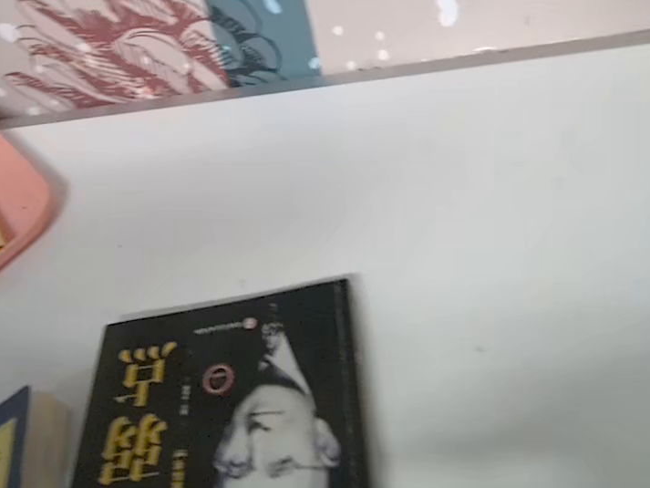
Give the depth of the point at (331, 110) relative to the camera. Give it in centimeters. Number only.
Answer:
46.1
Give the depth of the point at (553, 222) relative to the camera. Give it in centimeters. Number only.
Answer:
36.0
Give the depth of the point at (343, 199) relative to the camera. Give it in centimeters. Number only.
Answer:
40.7
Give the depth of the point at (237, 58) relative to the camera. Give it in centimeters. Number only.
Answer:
49.3
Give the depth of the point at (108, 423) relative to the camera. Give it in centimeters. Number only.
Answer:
33.8
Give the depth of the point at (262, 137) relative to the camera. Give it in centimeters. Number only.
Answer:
46.0
